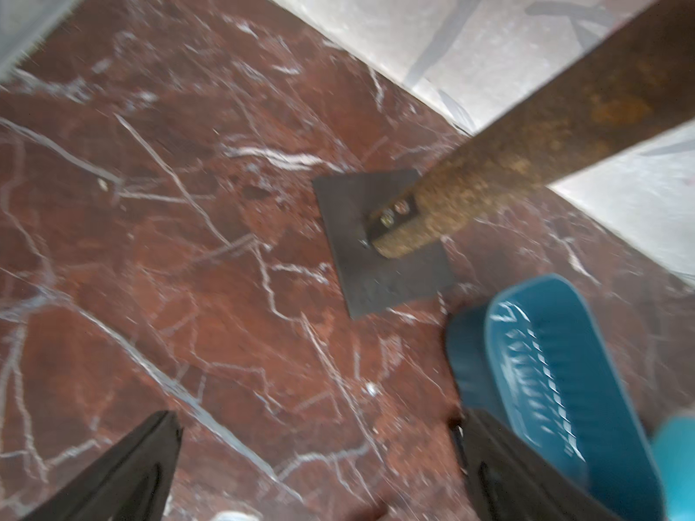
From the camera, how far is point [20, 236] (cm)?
18.2
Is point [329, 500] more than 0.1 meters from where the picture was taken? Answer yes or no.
yes
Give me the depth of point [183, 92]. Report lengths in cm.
26.4
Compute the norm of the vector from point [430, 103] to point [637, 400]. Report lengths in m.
0.496
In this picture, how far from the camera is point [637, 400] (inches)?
18.1
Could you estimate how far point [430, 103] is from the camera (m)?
0.447
